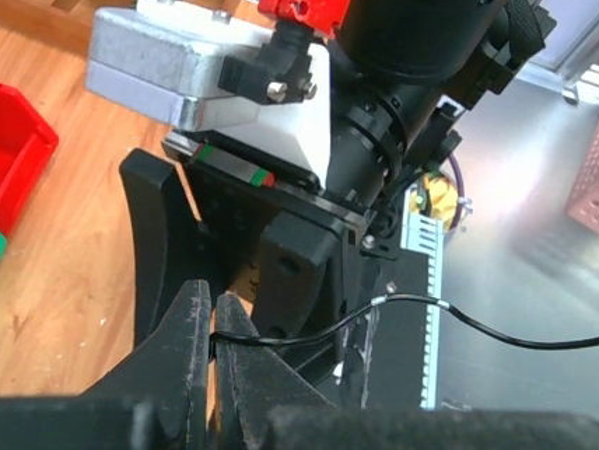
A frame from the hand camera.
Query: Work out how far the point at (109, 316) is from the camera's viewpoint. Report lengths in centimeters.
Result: 51.2
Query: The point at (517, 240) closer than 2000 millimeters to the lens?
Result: Yes
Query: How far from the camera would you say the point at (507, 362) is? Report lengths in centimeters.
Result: 61.3
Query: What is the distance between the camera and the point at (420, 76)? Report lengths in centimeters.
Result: 22.7
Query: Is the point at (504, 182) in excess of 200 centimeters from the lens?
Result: No
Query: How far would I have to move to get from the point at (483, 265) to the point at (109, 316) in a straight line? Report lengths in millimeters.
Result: 392
